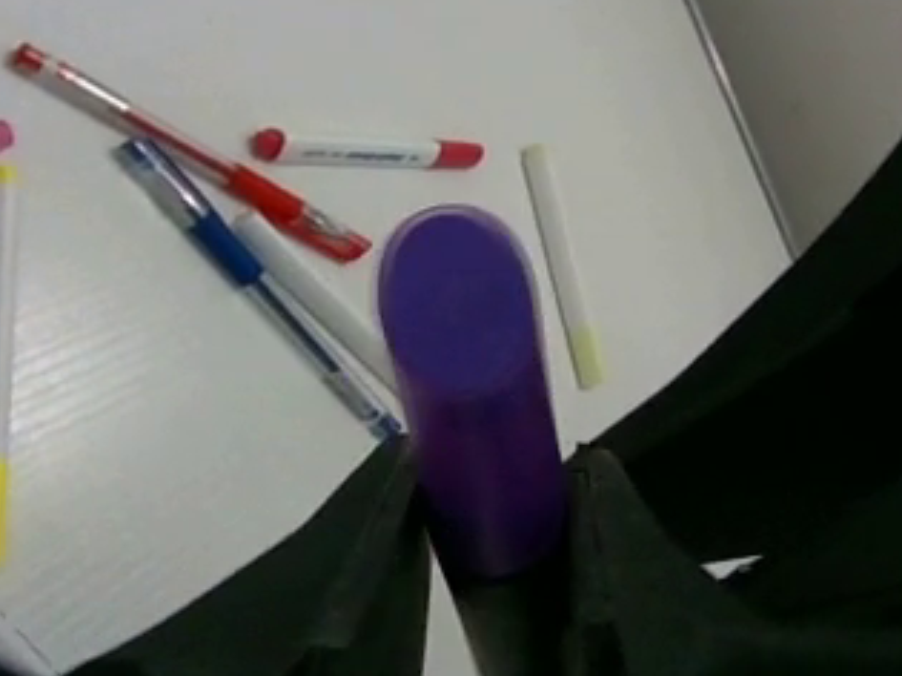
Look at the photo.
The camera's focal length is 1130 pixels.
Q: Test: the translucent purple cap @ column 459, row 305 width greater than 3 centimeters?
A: No
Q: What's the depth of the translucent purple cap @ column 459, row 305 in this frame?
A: About 10.8 centimeters
